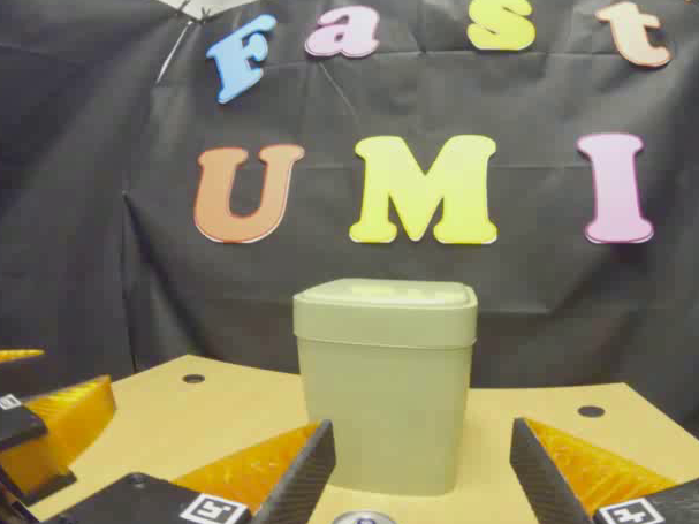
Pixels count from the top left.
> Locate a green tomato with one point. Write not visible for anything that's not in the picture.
not visible
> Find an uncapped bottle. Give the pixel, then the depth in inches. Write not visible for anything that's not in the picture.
not visible
